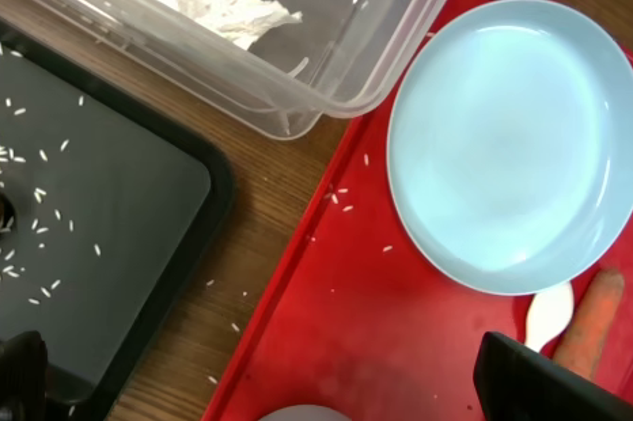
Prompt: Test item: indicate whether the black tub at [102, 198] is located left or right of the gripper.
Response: My answer: left.

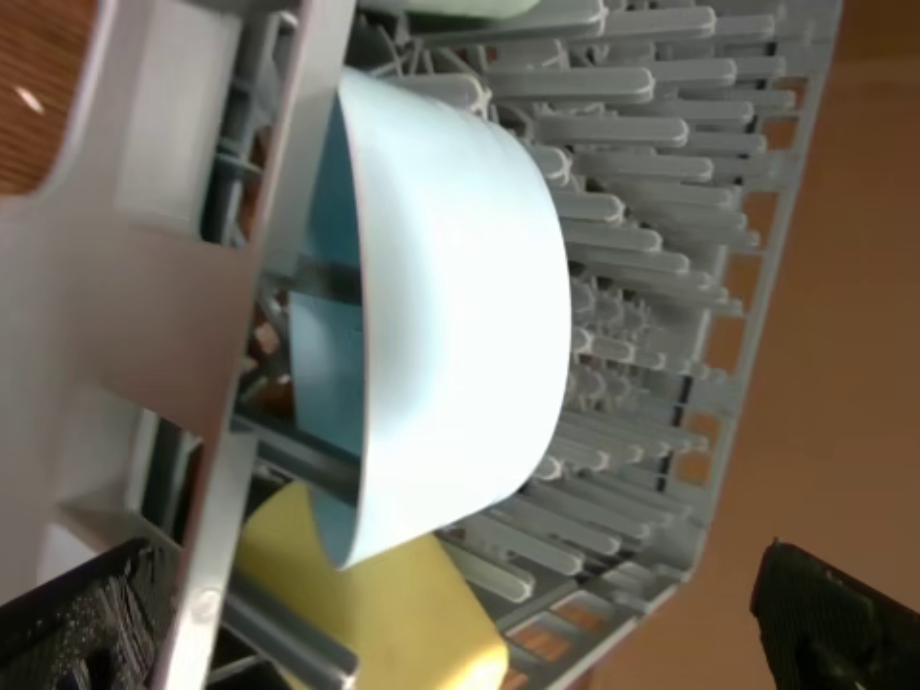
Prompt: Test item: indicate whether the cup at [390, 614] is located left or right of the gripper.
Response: My answer: left.

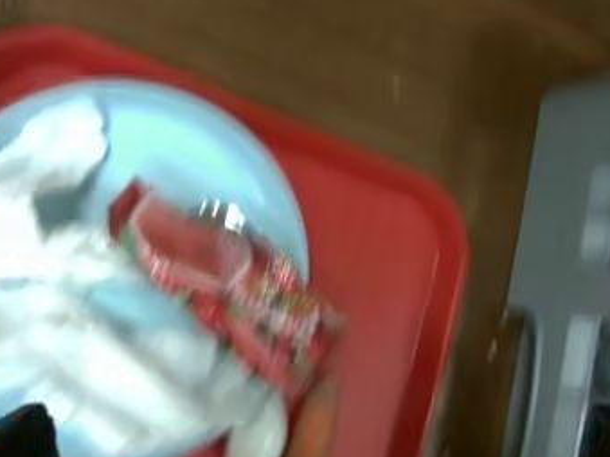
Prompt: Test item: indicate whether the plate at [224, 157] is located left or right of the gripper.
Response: My answer: left.

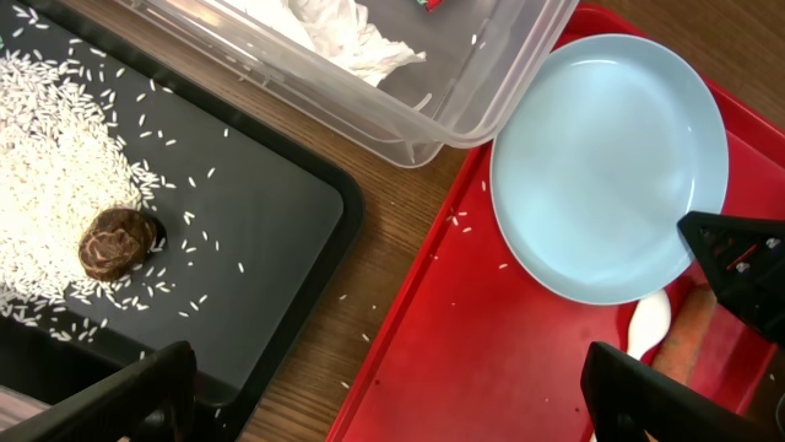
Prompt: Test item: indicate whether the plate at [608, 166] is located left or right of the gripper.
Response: My answer: right.

